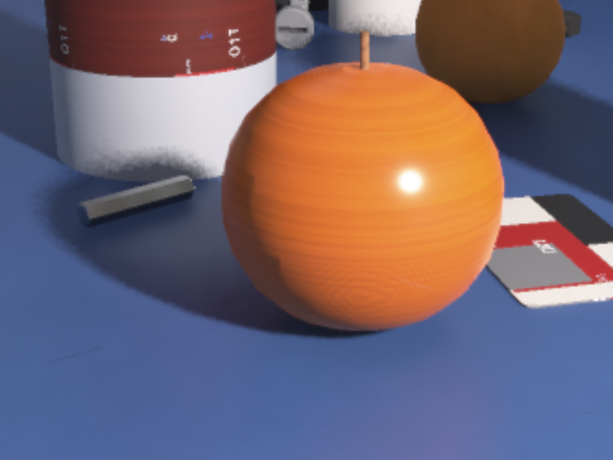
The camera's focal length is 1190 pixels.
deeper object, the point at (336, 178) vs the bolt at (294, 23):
The bolt at (294, 23).
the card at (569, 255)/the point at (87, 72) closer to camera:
The card at (569, 255).
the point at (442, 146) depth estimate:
29.9 cm.
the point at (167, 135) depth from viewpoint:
44.2 cm.
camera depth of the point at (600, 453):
27.4 cm.
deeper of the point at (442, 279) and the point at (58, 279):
The point at (58, 279).
